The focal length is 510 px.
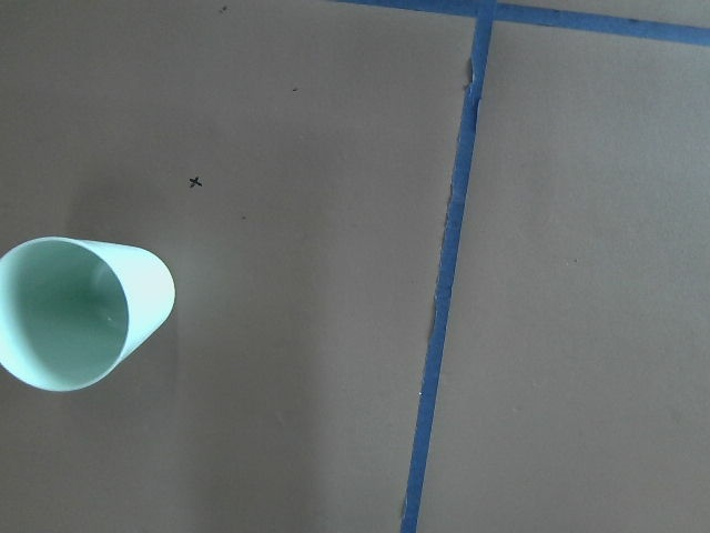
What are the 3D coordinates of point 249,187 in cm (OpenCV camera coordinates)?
(-6.7, -4.9, 32.1)

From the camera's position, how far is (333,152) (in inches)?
12.50

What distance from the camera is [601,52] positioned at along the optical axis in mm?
307

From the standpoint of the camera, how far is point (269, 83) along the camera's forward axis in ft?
1.033

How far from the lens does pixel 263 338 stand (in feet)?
1.083

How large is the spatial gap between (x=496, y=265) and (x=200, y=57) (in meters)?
0.224

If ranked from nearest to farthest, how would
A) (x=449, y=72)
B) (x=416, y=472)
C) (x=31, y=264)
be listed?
1. (x=31, y=264)
2. (x=449, y=72)
3. (x=416, y=472)

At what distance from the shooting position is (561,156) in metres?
0.313

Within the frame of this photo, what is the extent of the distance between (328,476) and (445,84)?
26.0 centimetres

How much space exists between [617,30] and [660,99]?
1.92 inches

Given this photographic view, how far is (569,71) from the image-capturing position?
30.9 centimetres

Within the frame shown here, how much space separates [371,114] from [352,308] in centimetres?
12.1

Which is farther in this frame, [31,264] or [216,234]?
[216,234]

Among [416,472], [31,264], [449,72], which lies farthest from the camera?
[416,472]

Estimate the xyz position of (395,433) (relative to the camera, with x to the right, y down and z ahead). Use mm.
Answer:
(25, 110, 333)

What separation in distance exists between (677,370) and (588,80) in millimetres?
189

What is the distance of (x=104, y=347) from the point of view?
0.306m

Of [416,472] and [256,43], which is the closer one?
[256,43]

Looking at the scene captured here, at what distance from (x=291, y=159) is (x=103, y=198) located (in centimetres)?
12.2

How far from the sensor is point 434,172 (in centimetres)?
31.7

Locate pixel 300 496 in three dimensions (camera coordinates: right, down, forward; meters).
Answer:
(-0.037, 0.154, 0.339)

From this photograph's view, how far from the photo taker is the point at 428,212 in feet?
1.047
